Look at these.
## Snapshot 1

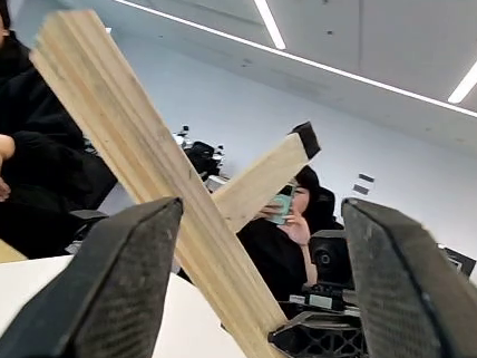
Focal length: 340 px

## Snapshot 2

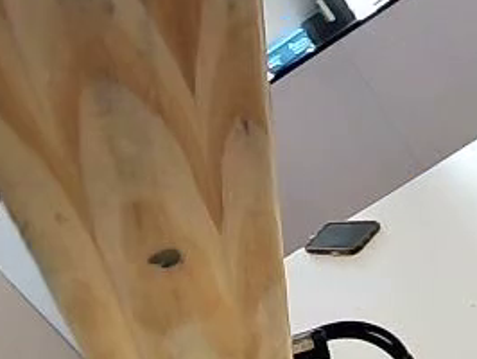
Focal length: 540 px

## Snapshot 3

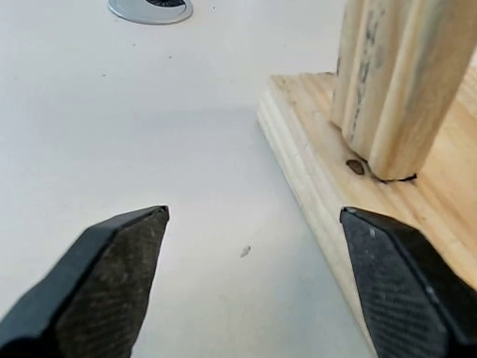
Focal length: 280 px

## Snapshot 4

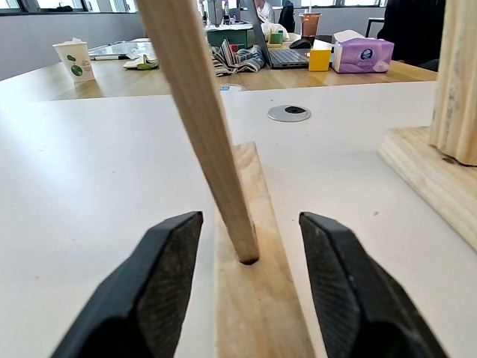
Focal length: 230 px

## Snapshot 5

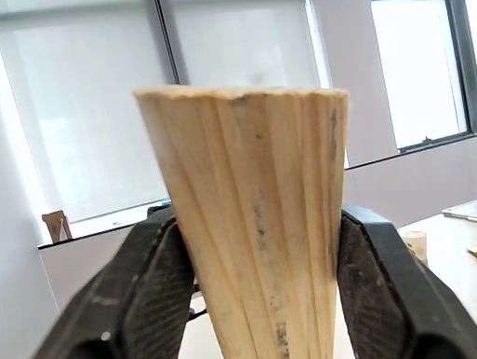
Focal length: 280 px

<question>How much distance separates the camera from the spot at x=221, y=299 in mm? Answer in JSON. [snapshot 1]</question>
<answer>{"answer_mm": 190}</answer>
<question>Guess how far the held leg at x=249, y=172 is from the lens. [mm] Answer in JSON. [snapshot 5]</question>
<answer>{"answer_mm": 65}</answer>
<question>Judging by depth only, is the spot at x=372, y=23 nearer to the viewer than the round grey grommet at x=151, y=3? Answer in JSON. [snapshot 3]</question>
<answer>{"answer": true}</answer>
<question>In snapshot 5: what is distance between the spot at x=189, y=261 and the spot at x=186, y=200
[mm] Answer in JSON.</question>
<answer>{"answer_mm": 21}</answer>
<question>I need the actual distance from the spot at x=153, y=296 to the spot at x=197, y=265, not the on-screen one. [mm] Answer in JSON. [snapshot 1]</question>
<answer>{"answer_mm": 105}</answer>
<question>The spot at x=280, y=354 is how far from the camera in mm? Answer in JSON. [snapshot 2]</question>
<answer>{"answer_mm": 102}</answer>
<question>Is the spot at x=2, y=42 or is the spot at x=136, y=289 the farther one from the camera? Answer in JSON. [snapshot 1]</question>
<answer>{"answer": "spot at x=2, y=42"}</answer>
